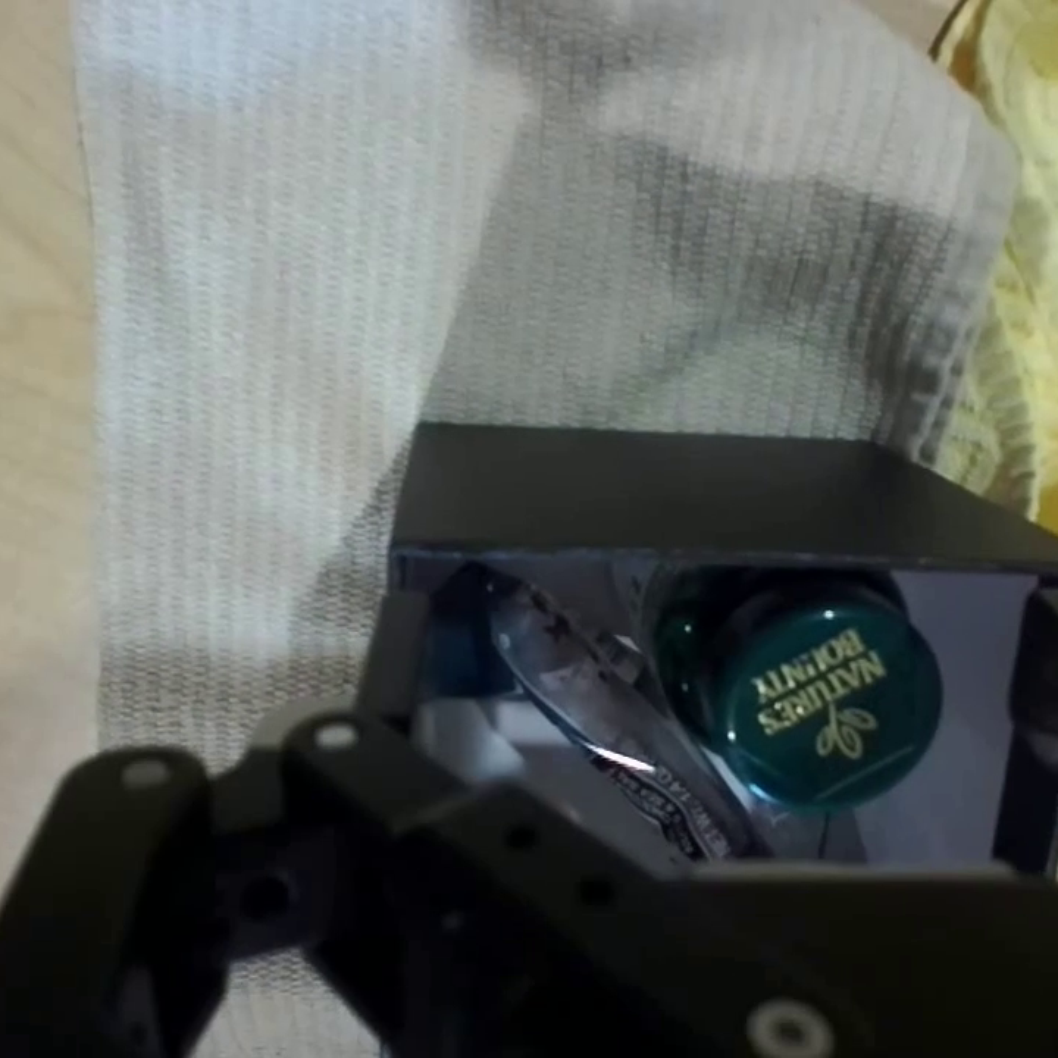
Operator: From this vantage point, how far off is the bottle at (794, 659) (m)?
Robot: 0.179 m.
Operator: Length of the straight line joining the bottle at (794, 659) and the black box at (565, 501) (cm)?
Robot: 5.3 cm.
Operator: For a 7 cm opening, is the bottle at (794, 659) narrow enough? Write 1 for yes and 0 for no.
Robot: 1
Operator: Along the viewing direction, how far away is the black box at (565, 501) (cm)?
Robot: 20.5 cm.
